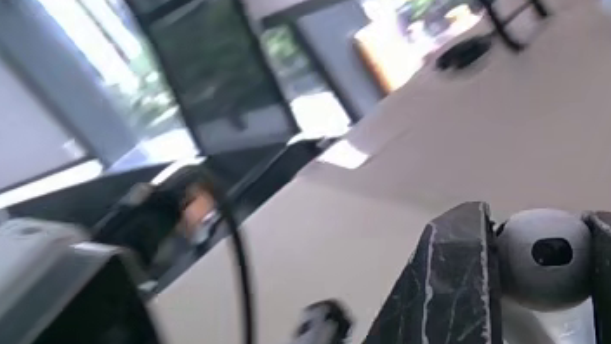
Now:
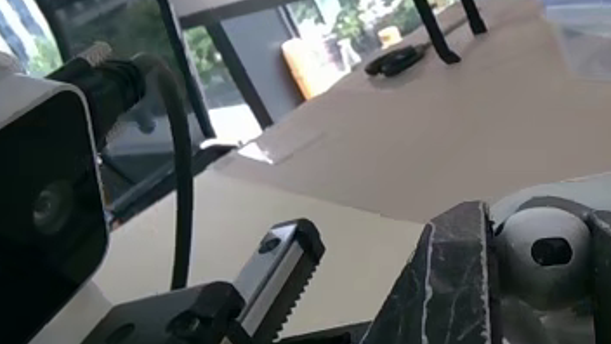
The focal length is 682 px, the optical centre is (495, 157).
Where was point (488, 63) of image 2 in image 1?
[555, 48]
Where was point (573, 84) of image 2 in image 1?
out of view
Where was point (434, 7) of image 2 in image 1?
out of view
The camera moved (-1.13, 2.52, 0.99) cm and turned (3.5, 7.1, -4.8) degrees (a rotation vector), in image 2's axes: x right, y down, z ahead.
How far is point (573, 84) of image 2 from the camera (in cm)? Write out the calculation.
In image 1: out of view, so can't triangulate
Depth by eye ~ 53.9 cm
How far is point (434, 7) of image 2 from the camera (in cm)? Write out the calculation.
In image 1: out of view, so can't triangulate
Depth by eye ~ 65.6 cm
